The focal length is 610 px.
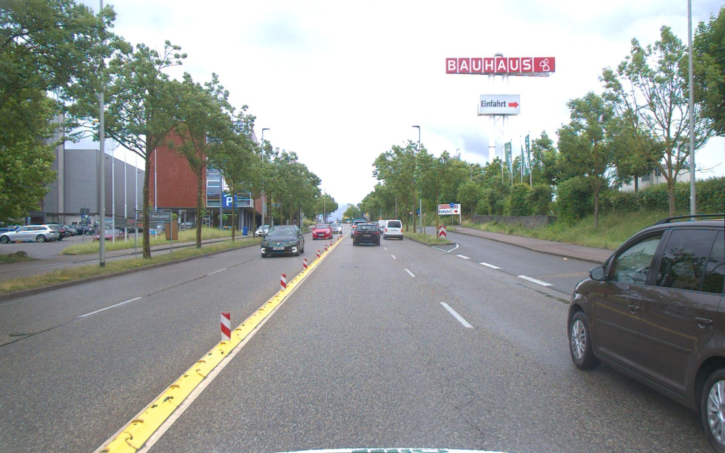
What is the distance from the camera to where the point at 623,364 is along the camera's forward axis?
18.6 ft

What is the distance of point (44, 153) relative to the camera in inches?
1178

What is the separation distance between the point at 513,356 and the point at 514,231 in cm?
4689

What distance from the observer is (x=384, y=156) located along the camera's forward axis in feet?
208

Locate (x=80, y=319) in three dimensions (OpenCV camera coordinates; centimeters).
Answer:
(-502, 161, 1063)

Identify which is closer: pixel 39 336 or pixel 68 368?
pixel 68 368

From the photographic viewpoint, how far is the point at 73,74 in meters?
14.5

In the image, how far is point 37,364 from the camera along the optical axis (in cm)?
704

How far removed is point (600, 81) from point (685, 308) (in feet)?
77.2

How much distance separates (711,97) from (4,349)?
2430 centimetres

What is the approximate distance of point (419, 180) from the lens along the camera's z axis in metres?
53.1

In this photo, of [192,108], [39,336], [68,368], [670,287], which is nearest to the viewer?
[670,287]

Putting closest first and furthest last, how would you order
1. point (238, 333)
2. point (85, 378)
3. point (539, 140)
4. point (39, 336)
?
point (85, 378) → point (238, 333) → point (39, 336) → point (539, 140)

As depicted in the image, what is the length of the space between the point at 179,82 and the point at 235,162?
50.8 feet

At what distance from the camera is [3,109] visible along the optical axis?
15.5m

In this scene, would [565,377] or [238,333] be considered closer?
[565,377]

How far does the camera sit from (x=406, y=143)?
6508 cm

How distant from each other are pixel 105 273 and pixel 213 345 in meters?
14.2

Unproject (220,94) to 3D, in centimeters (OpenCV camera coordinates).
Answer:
(-900, -743, 3717)

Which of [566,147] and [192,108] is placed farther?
[566,147]

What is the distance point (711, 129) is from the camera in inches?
922

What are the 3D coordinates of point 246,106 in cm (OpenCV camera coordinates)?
(-725, -656, 3609)

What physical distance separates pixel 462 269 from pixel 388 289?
6636 millimetres
